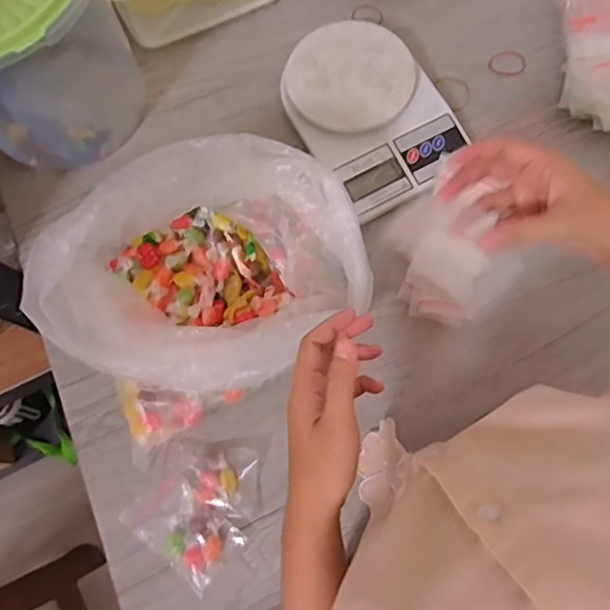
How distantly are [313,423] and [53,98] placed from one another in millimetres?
491

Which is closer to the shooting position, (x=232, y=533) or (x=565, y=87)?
(x=232, y=533)

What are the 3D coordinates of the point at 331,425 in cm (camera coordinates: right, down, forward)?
(1.6, 7.2, 33.4)

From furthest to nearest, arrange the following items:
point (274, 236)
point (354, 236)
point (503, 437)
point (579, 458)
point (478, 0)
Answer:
point (478, 0)
point (274, 236)
point (354, 236)
point (503, 437)
point (579, 458)

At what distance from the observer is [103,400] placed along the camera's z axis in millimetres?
535

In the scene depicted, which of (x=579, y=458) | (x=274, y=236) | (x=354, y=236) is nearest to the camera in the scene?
(x=579, y=458)

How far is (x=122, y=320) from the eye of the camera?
0.471 m

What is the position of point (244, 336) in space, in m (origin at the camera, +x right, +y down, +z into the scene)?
(-0.044, 0.023, 0.424)

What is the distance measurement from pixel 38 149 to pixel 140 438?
33.3 centimetres

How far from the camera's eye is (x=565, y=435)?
0.827 ft

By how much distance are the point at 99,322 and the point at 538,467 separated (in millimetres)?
349

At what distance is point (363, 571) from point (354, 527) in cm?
19.8

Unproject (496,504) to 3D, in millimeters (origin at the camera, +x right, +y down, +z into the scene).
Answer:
(87, 90, 248)

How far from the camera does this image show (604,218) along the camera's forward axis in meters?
0.336

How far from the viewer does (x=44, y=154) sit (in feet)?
2.001

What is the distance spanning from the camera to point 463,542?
24.7cm

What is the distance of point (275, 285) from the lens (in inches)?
20.50

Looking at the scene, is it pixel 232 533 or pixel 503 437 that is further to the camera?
pixel 232 533

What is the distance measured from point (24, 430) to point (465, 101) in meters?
1.065

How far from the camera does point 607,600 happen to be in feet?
0.626

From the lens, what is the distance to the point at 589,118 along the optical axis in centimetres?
53.7

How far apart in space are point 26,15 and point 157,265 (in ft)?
0.725

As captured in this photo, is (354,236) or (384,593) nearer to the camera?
(384,593)
